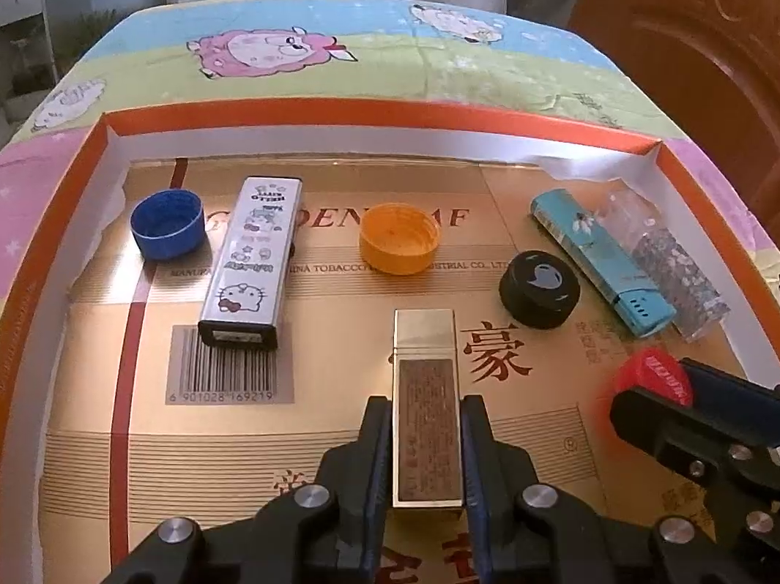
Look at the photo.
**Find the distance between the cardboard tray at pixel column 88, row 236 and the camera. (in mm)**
In this image, the depth of the cardboard tray at pixel column 88, row 236 is roughly 145 millimeters.

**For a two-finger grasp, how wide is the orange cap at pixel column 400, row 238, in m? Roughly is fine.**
The real width of the orange cap at pixel column 400, row 238 is roughly 0.03 meters.

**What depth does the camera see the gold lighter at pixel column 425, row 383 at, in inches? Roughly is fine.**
In this image, the depth of the gold lighter at pixel column 425, row 383 is roughly 5 inches.

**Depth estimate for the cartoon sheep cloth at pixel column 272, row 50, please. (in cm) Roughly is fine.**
From the viewpoint of this photo, the cartoon sheep cloth at pixel column 272, row 50 is 29 centimeters away.

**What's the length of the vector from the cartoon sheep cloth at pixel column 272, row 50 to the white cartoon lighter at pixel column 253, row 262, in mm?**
Taking depth into account, the cartoon sheep cloth at pixel column 272, row 50 and the white cartoon lighter at pixel column 253, row 262 are 233 millimeters apart.

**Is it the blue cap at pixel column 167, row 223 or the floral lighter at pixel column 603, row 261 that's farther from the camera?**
In terms of distance to the camera, between the blue cap at pixel column 167, row 223 and the floral lighter at pixel column 603, row 261 the larger belongs to the floral lighter.

